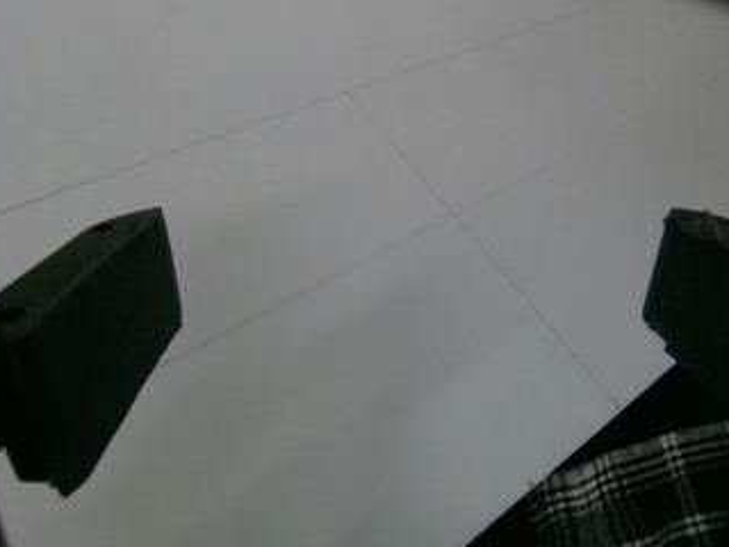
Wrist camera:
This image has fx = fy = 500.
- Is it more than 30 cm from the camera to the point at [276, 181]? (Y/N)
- N
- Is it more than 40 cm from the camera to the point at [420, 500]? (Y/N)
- N
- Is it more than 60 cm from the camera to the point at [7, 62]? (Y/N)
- N
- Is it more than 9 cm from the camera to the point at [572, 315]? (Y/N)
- Y
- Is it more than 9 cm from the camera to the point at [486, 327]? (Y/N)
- Y
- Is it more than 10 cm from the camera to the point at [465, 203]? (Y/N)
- Y
